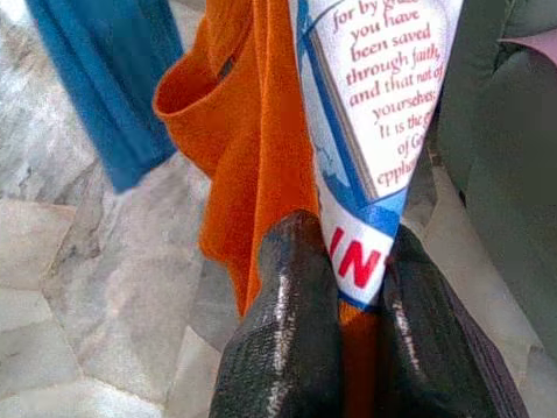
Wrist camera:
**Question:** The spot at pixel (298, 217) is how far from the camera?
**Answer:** 8.0cm

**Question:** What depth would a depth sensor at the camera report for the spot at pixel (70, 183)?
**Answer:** 106.0cm

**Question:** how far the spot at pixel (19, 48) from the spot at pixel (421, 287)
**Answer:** 156.1cm

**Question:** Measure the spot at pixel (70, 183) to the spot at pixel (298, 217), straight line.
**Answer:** 108.3cm

